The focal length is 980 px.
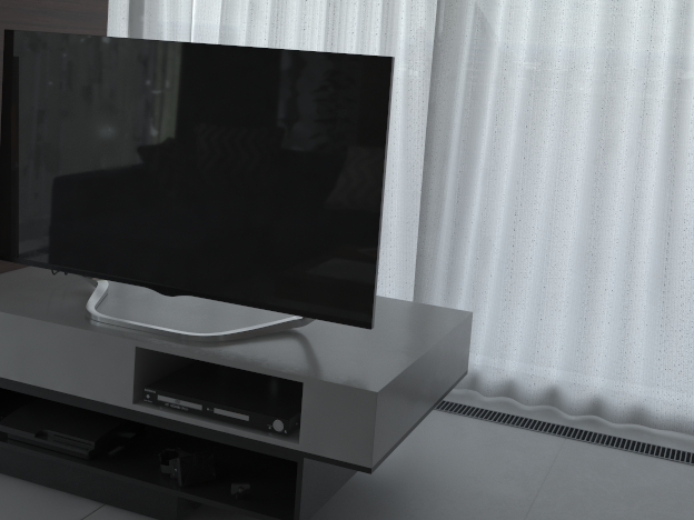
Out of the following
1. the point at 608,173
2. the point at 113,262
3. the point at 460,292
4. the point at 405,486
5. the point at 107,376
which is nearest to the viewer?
the point at 107,376

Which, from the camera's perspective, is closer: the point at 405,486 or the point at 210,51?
the point at 210,51

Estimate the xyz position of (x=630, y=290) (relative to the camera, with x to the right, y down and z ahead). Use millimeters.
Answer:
(1020, 106, 3601)

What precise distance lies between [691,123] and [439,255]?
1.05 m

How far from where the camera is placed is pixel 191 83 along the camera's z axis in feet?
8.68

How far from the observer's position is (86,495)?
9.24ft

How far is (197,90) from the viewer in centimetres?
264

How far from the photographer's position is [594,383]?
12.3 ft

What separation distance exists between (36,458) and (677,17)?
2.52 metres

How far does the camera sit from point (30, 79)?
2.85 meters

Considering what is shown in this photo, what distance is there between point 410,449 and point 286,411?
0.93 m

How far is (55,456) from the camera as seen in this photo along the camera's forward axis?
2.77 metres

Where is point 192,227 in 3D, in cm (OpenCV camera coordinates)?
(-43, -9, 272)

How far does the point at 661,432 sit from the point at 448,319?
1.14 meters

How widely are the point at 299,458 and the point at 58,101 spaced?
124 cm

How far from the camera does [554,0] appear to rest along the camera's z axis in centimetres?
352

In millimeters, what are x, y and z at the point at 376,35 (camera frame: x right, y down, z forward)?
(119, -899, 3864)

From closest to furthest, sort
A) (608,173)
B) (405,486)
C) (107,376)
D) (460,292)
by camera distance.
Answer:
(107,376) < (405,486) < (608,173) < (460,292)

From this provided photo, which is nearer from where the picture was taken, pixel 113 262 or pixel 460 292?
pixel 113 262

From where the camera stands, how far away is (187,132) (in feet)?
8.78

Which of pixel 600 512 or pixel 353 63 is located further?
pixel 600 512

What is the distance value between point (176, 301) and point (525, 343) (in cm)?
145

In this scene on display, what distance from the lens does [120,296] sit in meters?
3.02
